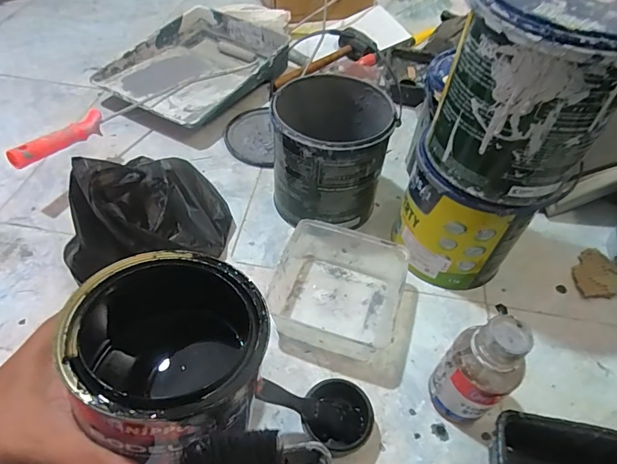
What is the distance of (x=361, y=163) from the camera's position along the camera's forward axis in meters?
0.58

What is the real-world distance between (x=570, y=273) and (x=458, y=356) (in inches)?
13.36

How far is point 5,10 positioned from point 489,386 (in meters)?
1.39

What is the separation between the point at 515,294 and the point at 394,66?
0.62 meters

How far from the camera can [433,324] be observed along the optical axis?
602 mm

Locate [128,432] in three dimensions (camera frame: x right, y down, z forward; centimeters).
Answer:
(-8.4, 9.4, 19.8)

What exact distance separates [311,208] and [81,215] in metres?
0.31

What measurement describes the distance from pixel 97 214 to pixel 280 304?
0.26 m

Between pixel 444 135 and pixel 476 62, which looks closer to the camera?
pixel 476 62

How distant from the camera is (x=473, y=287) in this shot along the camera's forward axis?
645mm

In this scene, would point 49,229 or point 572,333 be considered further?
point 49,229

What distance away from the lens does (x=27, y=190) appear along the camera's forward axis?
725 mm

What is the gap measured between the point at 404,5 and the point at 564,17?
0.91m

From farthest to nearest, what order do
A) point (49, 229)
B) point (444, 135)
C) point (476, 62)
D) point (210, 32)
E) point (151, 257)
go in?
point (210, 32) > point (49, 229) > point (444, 135) > point (476, 62) > point (151, 257)

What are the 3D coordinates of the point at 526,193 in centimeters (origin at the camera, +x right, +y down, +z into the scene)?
(24.6, -4.3, 47.6)

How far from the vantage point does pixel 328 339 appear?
0.56m

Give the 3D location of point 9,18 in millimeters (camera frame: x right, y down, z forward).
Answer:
(-770, -550, 1086)

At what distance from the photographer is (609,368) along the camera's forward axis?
57.4 cm

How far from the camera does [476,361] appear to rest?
1.426ft

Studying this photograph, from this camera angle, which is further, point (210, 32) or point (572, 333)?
point (210, 32)

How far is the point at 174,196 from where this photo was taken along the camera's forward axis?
25.38 inches

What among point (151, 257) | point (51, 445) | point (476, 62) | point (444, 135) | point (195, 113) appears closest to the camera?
point (51, 445)

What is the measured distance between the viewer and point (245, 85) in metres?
0.85
